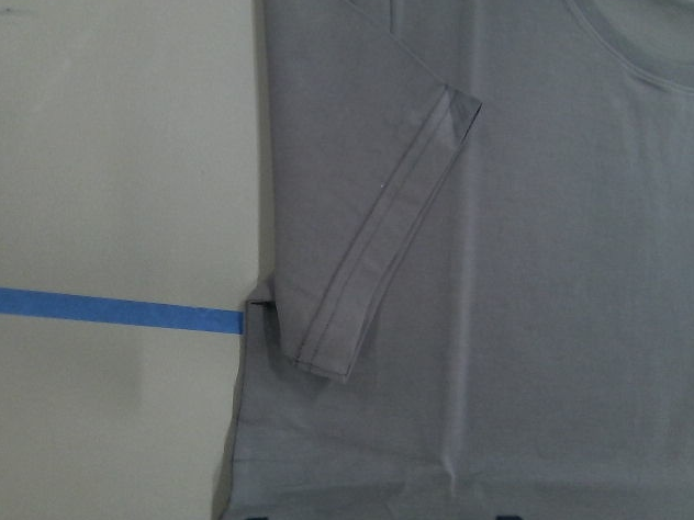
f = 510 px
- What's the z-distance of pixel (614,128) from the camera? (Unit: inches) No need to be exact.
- 13 inches
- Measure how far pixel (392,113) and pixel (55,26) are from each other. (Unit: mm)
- 160 millimeters
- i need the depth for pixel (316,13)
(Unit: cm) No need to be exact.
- 26 centimeters
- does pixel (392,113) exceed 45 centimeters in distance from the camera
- nope
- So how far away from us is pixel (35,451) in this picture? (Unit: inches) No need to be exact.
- 8 inches
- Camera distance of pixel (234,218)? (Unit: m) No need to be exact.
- 0.23 meters
